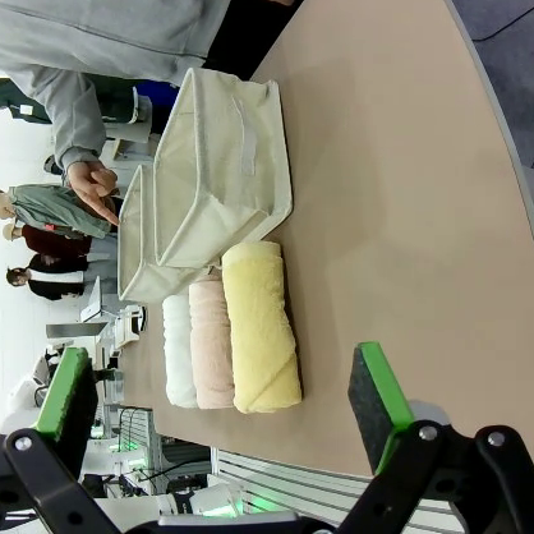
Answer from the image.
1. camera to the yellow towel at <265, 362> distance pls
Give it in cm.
53.2cm
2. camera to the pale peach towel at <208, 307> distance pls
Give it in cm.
72.0cm
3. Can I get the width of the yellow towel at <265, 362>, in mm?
72mm
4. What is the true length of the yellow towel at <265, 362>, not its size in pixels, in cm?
20.7cm
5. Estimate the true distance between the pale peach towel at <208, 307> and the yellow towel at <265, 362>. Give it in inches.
8.1in
